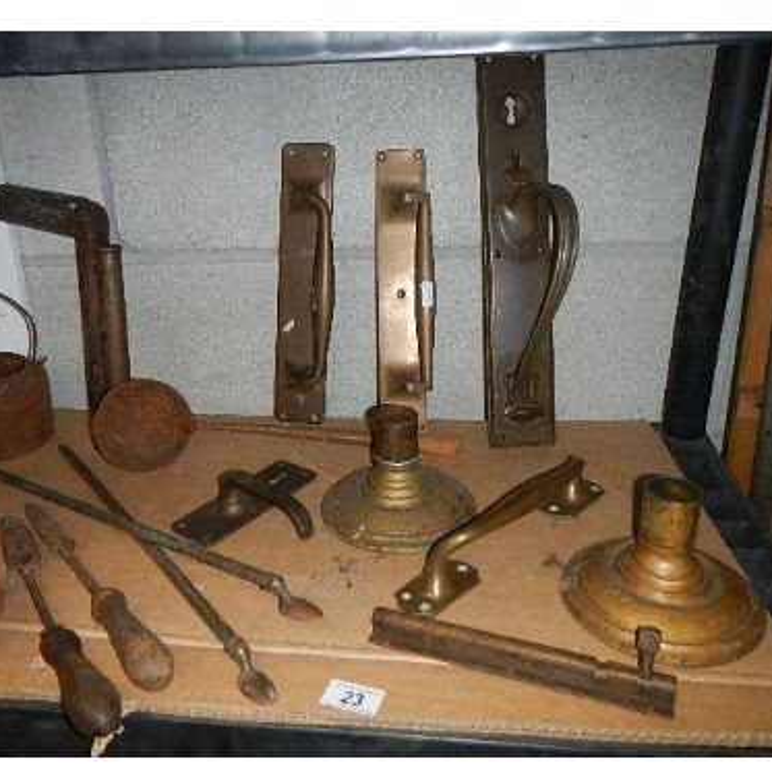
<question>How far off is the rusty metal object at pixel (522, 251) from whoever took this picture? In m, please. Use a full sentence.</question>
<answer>Seen from the camera, the rusty metal object at pixel (522, 251) lies at a depth of 1.273 meters.</answer>
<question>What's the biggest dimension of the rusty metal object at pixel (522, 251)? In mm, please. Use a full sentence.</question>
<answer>From one end to the other, the rusty metal object at pixel (522, 251) is roughly 393 millimeters.</answer>
